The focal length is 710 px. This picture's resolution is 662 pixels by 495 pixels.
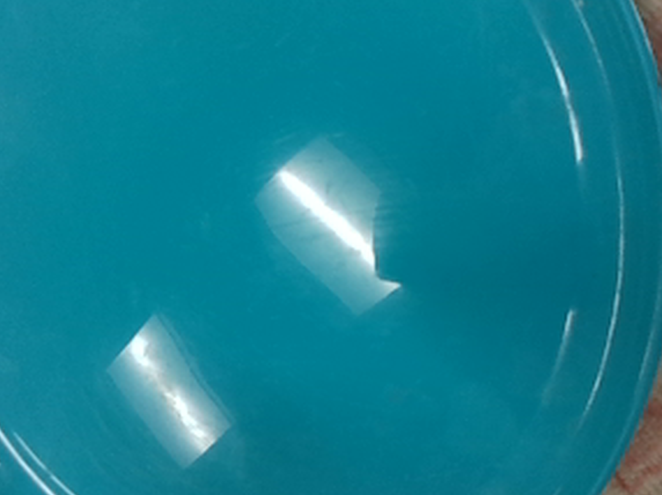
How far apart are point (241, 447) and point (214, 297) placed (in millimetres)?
31

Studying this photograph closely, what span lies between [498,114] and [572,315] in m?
0.034

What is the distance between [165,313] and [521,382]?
73 mm

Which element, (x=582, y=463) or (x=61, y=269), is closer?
(x=582, y=463)

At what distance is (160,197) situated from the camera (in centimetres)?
14.4

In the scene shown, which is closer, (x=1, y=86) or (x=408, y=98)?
(x=408, y=98)

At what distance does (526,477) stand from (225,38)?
95mm

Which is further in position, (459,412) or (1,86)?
(1,86)

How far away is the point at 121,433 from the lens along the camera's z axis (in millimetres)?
156

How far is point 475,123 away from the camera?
117 mm

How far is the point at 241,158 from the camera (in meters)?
0.136

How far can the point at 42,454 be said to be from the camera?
166 mm

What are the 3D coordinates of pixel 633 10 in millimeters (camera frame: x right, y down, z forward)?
(42, -33, 99)

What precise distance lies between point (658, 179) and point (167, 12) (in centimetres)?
9.3

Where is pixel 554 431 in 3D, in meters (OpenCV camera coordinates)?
(0.036, 0.030, 0.116)

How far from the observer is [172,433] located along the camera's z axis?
0.151 m

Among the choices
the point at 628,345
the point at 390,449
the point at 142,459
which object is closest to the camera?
the point at 628,345

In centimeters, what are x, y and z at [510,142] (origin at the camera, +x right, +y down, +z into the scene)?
(2.9, -1.7, 11.4)

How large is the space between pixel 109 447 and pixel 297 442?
0.154 ft

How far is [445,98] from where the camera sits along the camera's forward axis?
0.118 meters

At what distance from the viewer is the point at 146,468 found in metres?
0.154

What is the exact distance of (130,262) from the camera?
14.9 cm

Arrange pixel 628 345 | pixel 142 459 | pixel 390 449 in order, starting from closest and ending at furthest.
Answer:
pixel 628 345 → pixel 390 449 → pixel 142 459
